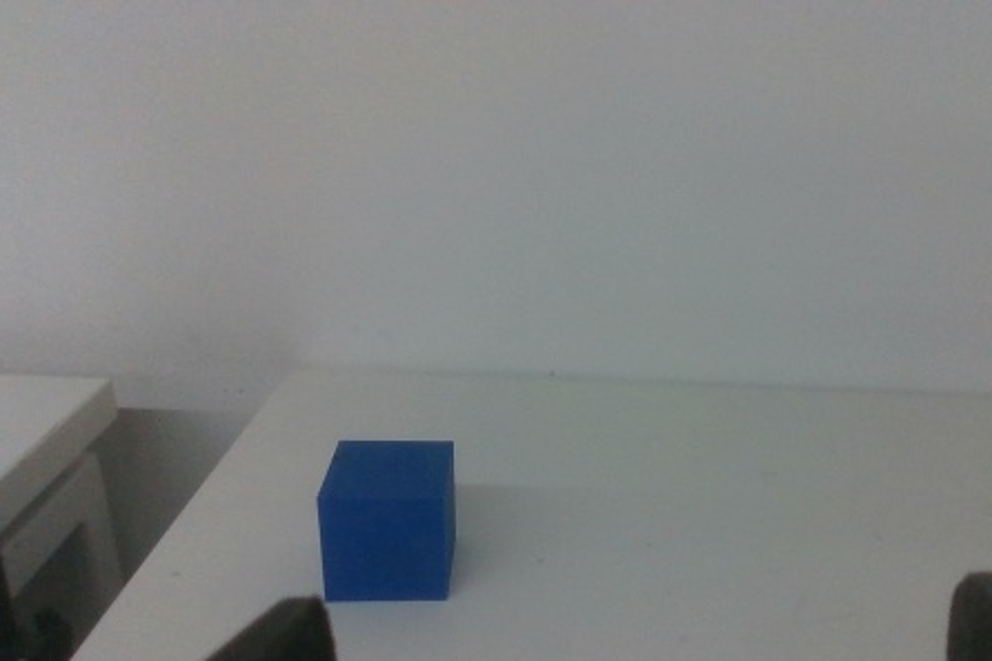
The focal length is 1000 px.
With the gripper opened to 9.4cm, will the blue cube fit between the fingers?
Answer: Yes
